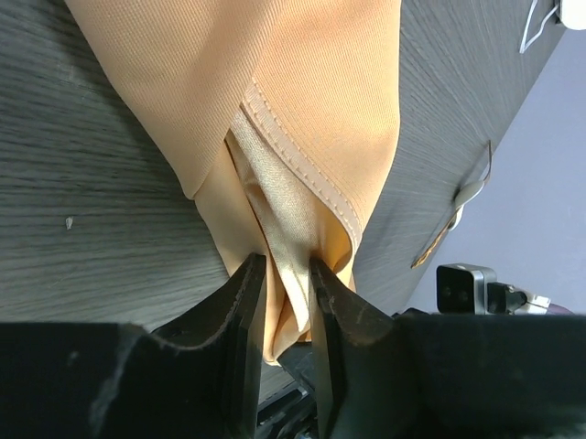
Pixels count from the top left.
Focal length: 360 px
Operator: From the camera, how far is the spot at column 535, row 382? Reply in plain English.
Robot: Measured from the camera, the spot at column 535, row 382 is 0.031 m away.
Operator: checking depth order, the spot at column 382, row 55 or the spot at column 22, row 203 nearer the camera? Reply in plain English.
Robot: Comparing the spot at column 382, row 55 and the spot at column 22, row 203, the smaller distance from the camera belongs to the spot at column 22, row 203.
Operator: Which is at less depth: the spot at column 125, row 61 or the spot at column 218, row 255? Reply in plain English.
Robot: From the camera's viewpoint, the closer of the spot at column 125, row 61 and the spot at column 218, row 255 is the spot at column 125, row 61.
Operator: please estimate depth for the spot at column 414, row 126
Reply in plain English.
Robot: Judging by eye, the spot at column 414, row 126 is 0.255 m from the camera.
